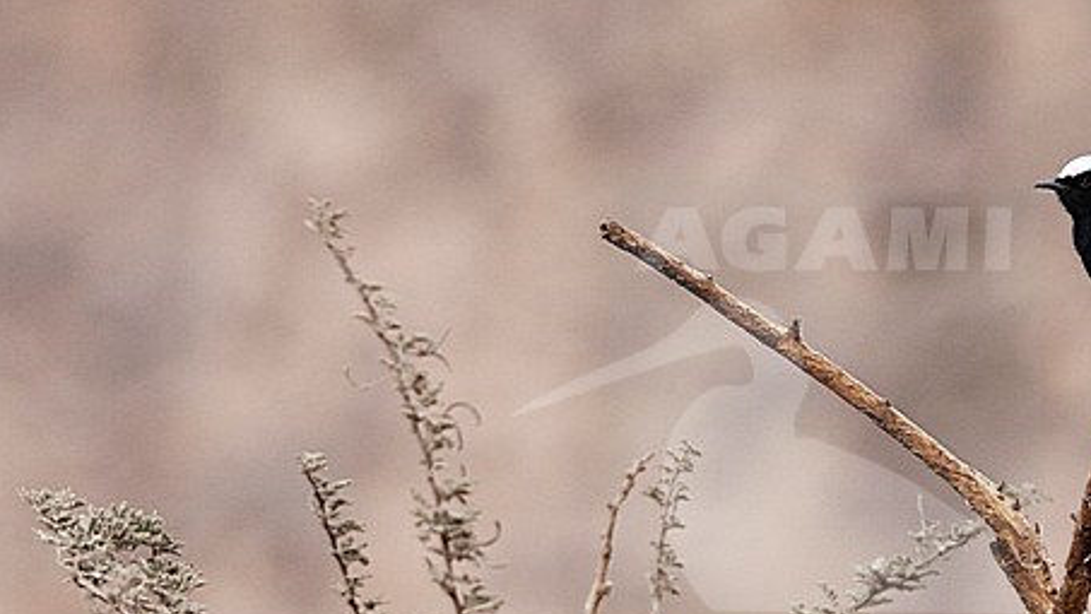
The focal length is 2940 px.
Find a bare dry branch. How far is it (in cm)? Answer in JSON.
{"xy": [877, 410], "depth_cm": 176.1}
